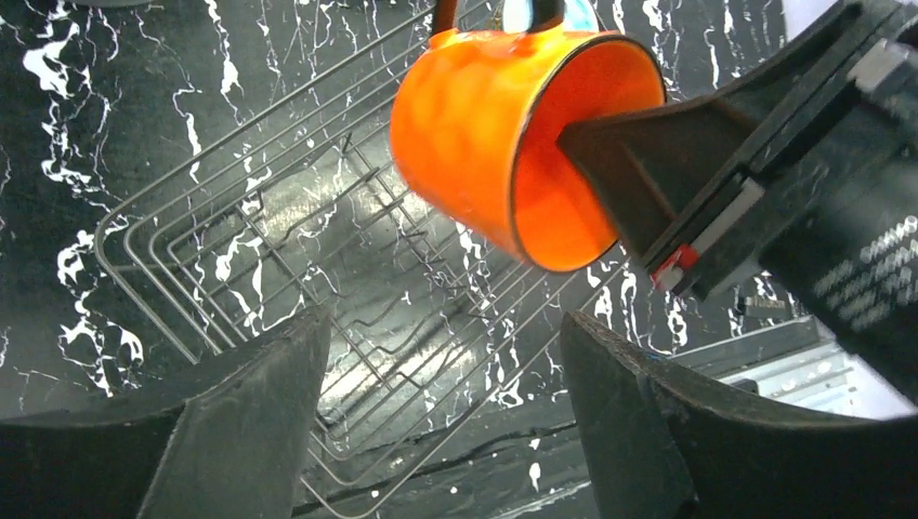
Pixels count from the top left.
What forward distance along the gripper's axis separates the fingertips from the cup at pixel (510, 141), in metres? No need to be exact. Return JSON. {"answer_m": 0.04}
What forward distance along the gripper's axis separates the fingertips from the rack at pixel (324, 249), in metres? No need to be exact. Return JSON. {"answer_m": 0.19}
What's the lateral misalignment of the rack at pixel (324, 249) relative to the jaws, in metres? No need to be exact. Return JSON. Positive means right. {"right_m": -0.11}
does the gripper's pointing line pass within 0.02 metres of the cup at pixel (510, 141)
Return JSON. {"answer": false}
